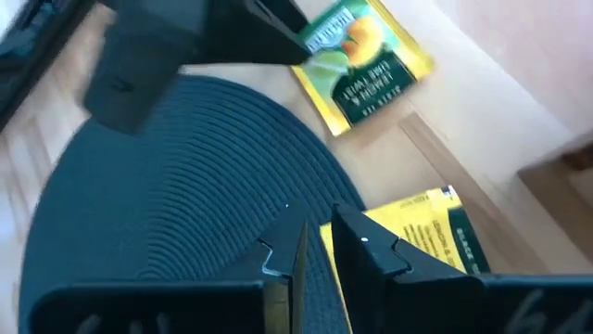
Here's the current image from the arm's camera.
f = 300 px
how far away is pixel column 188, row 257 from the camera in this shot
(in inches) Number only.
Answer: 8.7
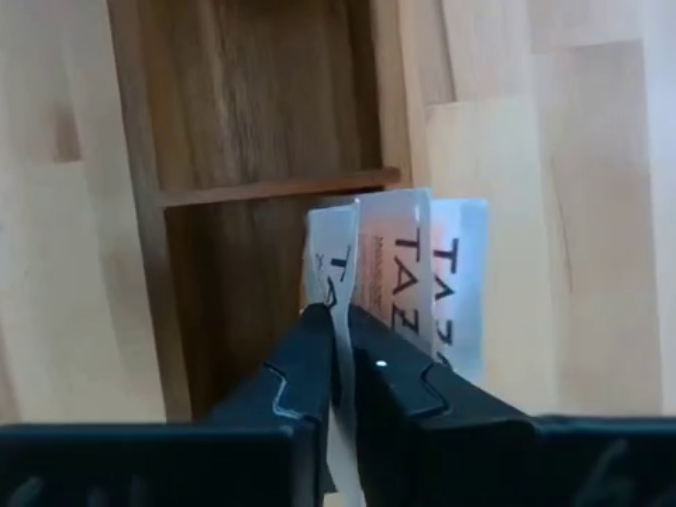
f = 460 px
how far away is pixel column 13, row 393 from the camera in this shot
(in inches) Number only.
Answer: 6.8
